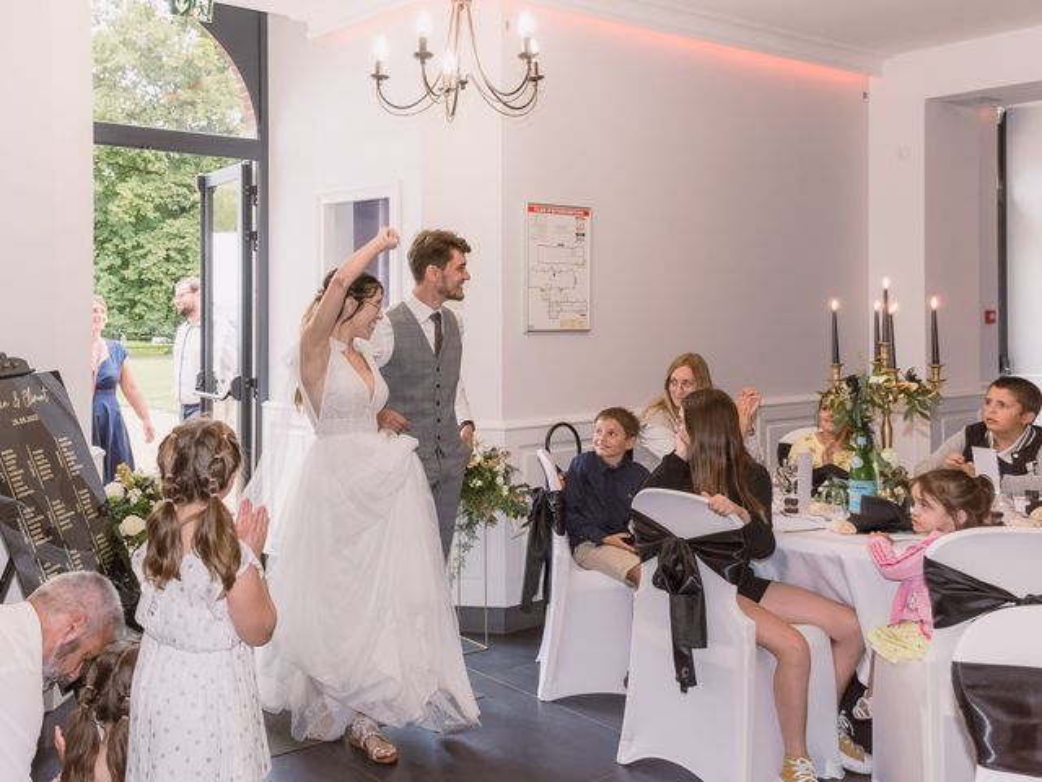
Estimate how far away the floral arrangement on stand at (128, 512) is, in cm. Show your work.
Endpoints: (156, 476), (127, 557)
True size ≈ 31.1 cm
Apparent size = √((156 − 127)² + (557 − 476)²) = 86 px
Focal length ≈ 1150 px
Distance = focal length × true size / apparent size = 1150 × 31.1 / 86 = 415.9 cm
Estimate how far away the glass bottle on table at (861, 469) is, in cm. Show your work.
Endpoints: (859, 430), (858, 512)
True size ≈ 29.9 cm
Apparent size = √((859 − 858)² + (512 − 430)²) = 82 px
Distance = focal length × true size / apparent size = 1150 × 29.9 / 82 = 419.3 cm
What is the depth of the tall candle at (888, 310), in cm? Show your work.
Endpoints: (885, 278), (889, 341)
True size ≈ 23.1 cm
Apparent size = √((889 − 885)² + (341 − 278)²) = 63 px
Distance = focal length × true size / apparent size = 1150 × 23.1 / 63 = 421.7 cm
